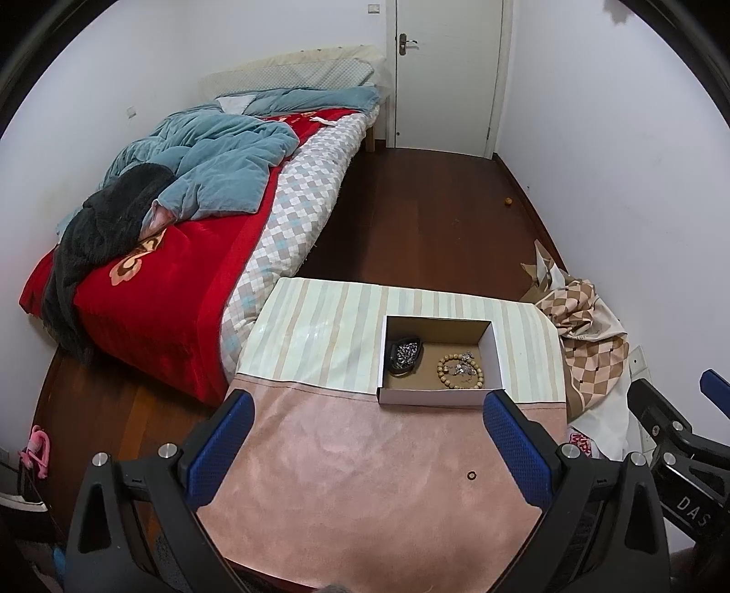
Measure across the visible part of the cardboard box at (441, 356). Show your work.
True size: about 13.4 cm
Edges: (439, 406), (443, 318)
Apparent size = sqrt((443 - 439)^2 + (406 - 318)^2) = 88 px
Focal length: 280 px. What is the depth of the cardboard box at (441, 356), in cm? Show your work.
Depth = focal length * true size / apparent size = 280 * 13.4 / 88 = 42.6 cm
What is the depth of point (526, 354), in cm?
44.5
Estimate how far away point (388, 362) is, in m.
0.436
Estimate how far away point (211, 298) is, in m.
0.467
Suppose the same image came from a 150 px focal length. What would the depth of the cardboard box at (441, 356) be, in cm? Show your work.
Depth = focal length * true size / apparent size = 150 * 13.4 / 88 = 22.8 cm
